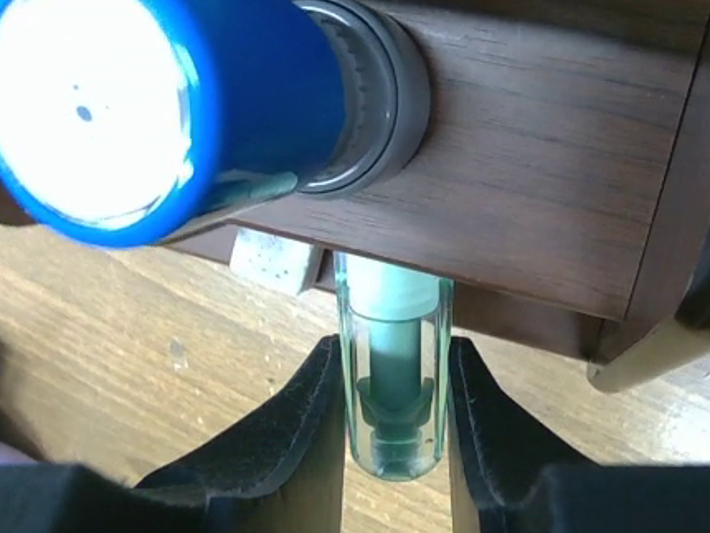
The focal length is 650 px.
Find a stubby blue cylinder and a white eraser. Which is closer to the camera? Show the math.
Stubby blue cylinder: at (151, 94), depth ≈ 5.6 cm
White eraser: at (283, 264), depth ≈ 16.4 cm
Depths: 5.6 < 16.4
Answer: stubby blue cylinder
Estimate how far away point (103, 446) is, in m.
0.266
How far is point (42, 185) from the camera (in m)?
0.061
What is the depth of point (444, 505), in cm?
23.2
